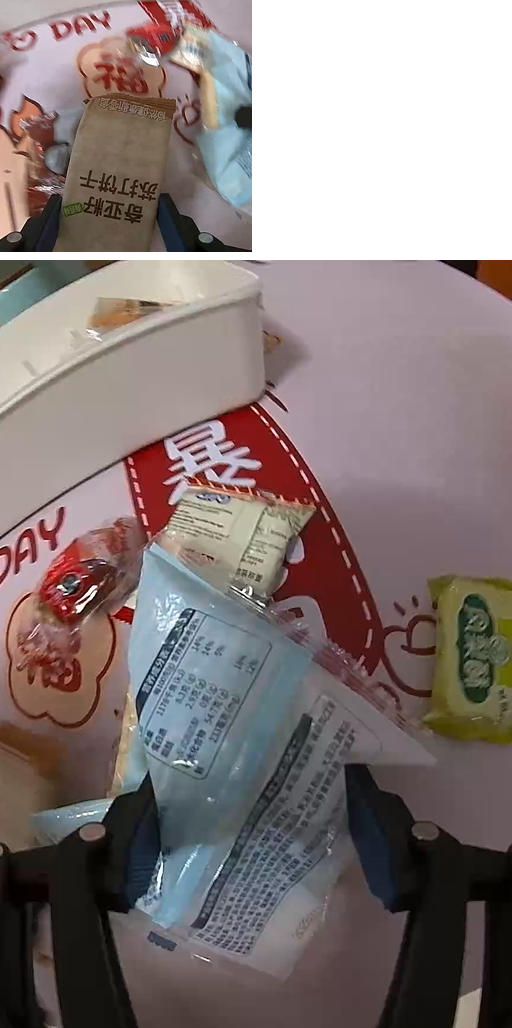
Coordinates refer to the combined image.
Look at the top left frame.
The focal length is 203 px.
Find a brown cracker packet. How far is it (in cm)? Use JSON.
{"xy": [115, 187], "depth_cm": 11.0}
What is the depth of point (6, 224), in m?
0.142
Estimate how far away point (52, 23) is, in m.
0.194
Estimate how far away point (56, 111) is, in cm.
16.8
